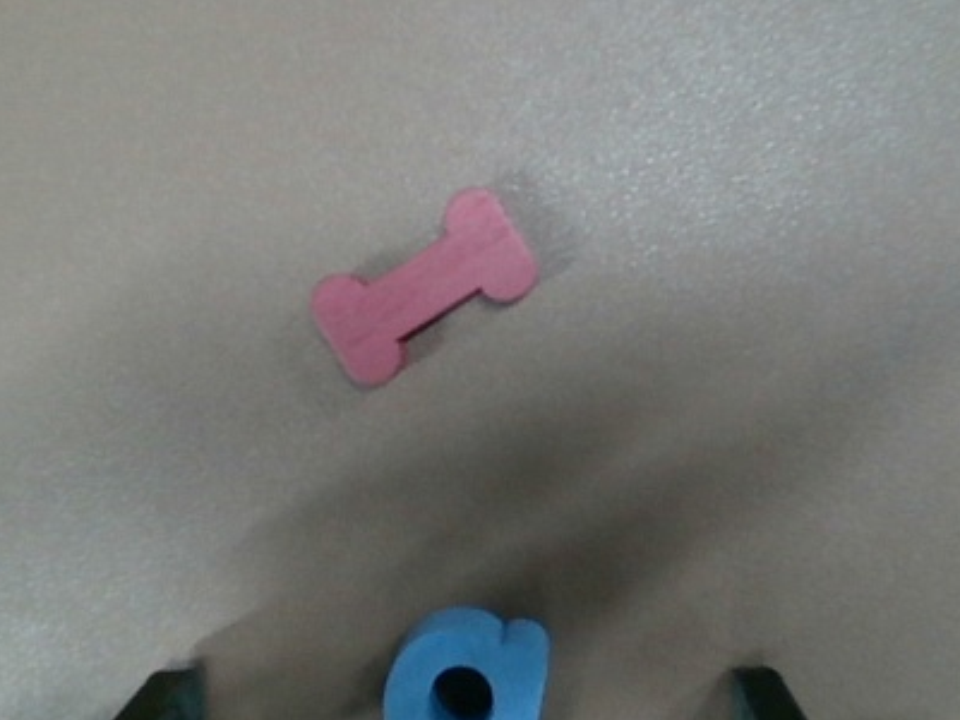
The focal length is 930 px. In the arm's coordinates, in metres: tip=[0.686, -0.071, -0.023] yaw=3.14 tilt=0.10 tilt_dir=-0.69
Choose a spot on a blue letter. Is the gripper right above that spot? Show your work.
Blue letter: pixel (466, 675)
Going straight down, the gripper lands at: (467, 682)
Error right in the image: about 0.002 m
Error up in the image: about 0.009 m
Image right, in the arm's axes = (cos(yaw), sin(yaw)) = (cos(3.14), sin(3.14)) = (-1.000, 0.002)
Image up, in the arm's axes = (-sin(yaw), cos(yaw)) = (-0.002, -1.000)
Move = error right * image right + error up * image up = 0.002 * (-1.000, 0.002) + 0.009 * (-0.002, -1.000) = (-0.002, -0.009) m
New position = tip + move = (0.686, -0.071) + (-0.002, -0.009) = (0.684, -0.080) m
Length of the move = sqrt((-0.002)^2 + (-0.009)^2) = 0.009 m
Lined up (within 0.02 m)? 0.009 < 0.02, so yes
